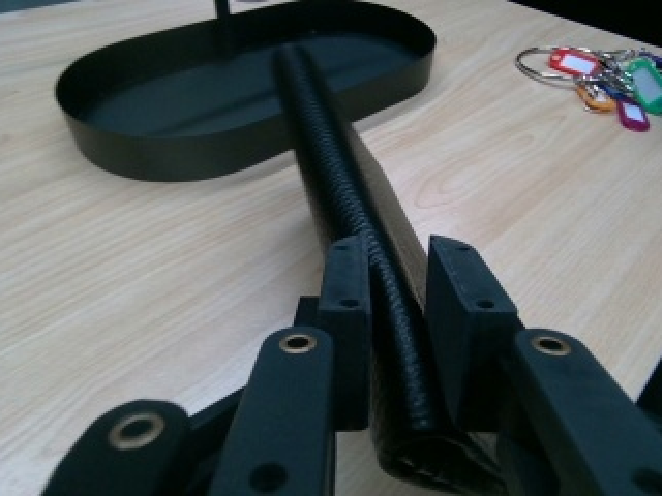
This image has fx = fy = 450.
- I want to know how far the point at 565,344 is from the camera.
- about 7.0 cm
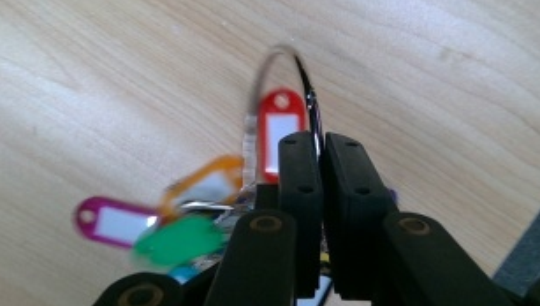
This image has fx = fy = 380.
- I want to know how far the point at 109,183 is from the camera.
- about 18.8 cm
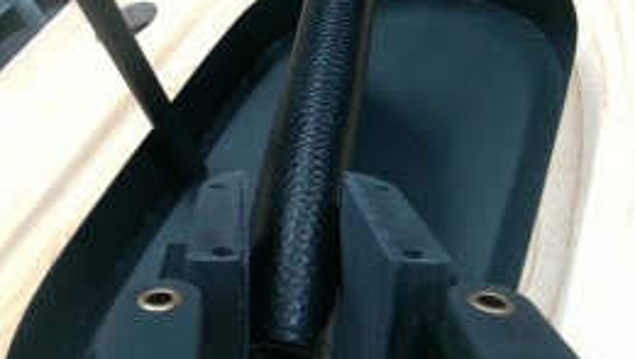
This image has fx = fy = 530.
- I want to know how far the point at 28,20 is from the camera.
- about 151.9 cm
